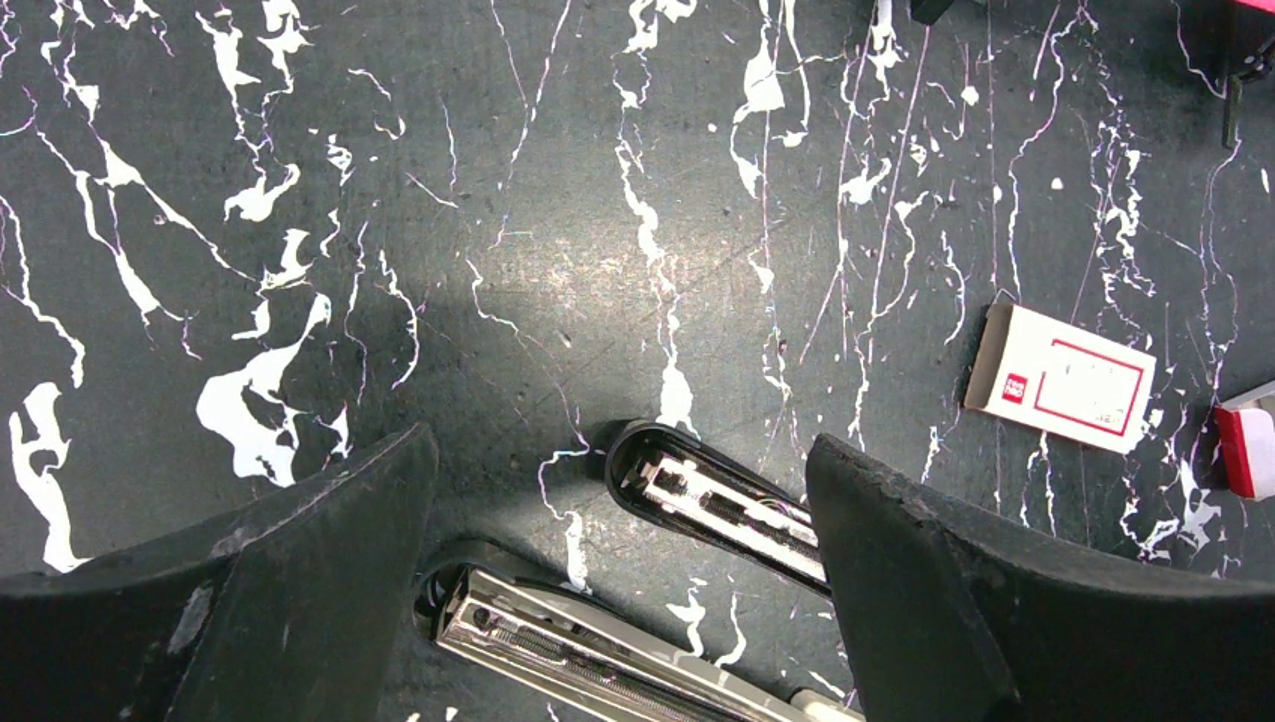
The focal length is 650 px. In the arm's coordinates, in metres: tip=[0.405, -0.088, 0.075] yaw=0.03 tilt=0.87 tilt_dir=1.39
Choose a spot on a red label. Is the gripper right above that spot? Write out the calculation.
Red label: pixel (1015, 384)
Spot straight below the gripper: (574, 417)
Error right in the picture ≈ 0.155 m
Error up in the picture ≈ 0.009 m
Picture right, in the arm's axes = (cos(yaw), sin(yaw)) = (cos(0.03), sin(0.03)) = (1.000, 0.030)
Picture up, in the arm's axes = (-sin(yaw), cos(yaw)) = (-0.030, 1.000)
Move = error right × picture right + error up × picture up = 0.155 × (1.000, 0.030) + 0.009 × (-0.030, 1.000) = (0.155, 0.014) m
Target = tip + move = (0.405, -0.088) + (0.155, 0.014) = (0.560, -0.074) m
Distance to move = √(0.155² + 0.014²) = 0.156 m
Lined up (within 0.02 m)? 0.156 ≥ 0.02, so no
